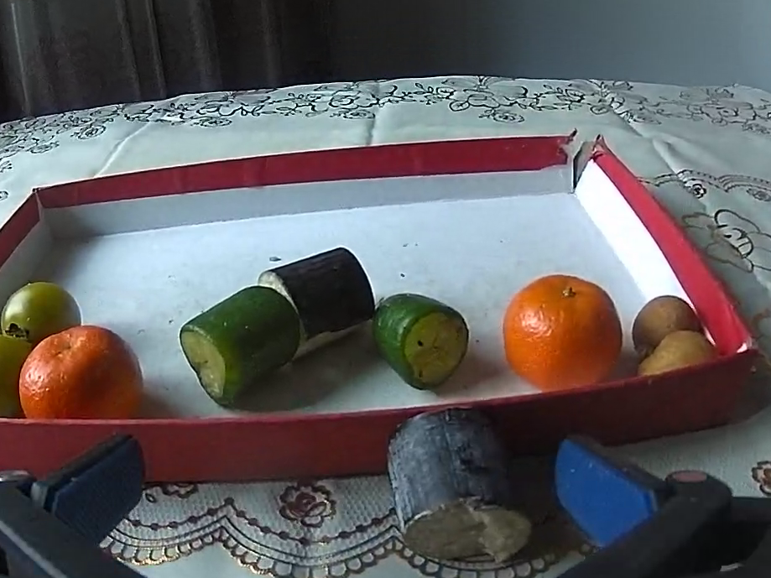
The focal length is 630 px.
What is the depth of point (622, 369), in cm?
21.5
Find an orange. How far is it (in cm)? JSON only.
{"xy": [562, 325], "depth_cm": 19.6}
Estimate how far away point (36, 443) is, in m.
0.17
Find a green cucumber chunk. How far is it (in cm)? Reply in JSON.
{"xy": [418, 333], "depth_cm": 20.7}
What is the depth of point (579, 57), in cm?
103.6
